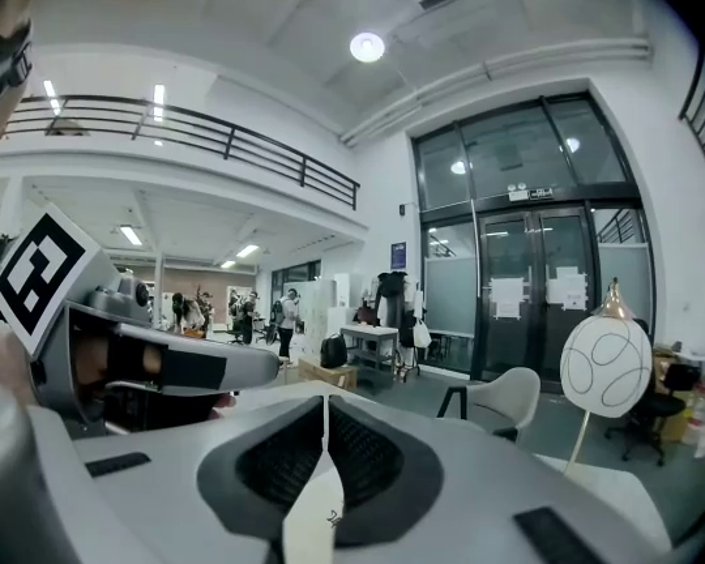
Quick one: depth of the spot at pixel (374, 247)? Round it.

Roughly 3.7 m.

which one is more distant the spot at pixel (466, 396) or the spot at pixel (507, 290)

The spot at pixel (507, 290) lies farther out.

Is the distance from the camera to the spot at pixel (434, 212) greater than the distance to the spot at pixel (441, 377)?

yep

